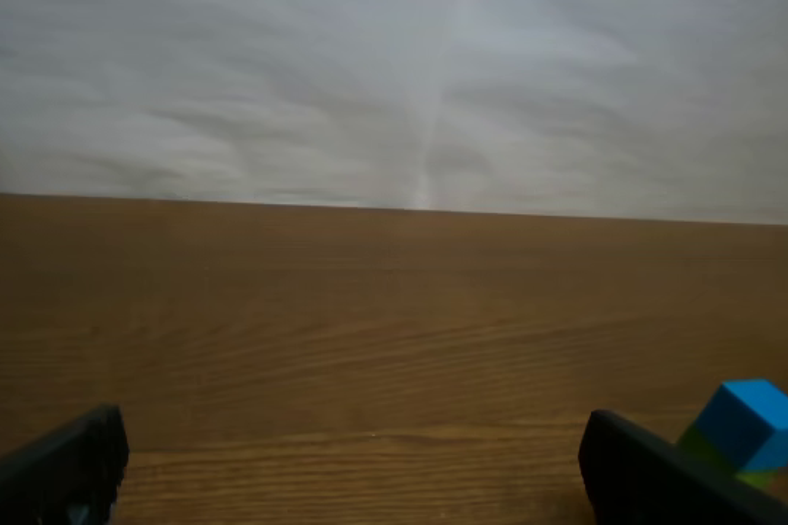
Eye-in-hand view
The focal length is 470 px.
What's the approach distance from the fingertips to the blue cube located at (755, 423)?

8.8 cm

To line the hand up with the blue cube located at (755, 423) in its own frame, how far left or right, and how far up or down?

right 16.8 cm and down 7.5 cm

